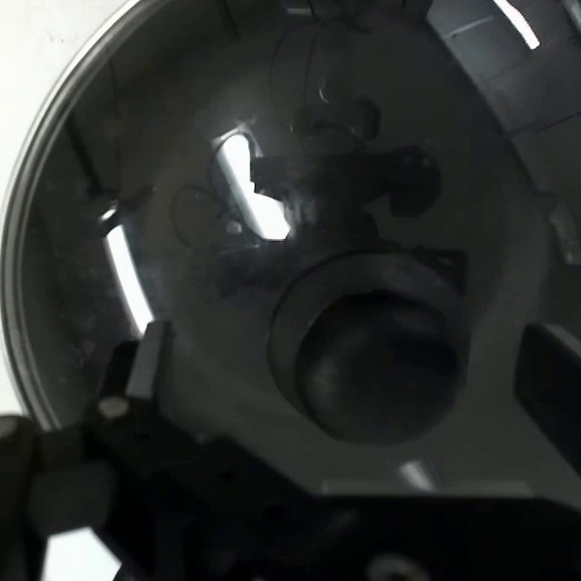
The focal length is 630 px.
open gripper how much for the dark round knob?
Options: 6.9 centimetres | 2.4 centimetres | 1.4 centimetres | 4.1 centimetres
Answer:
4.1 centimetres
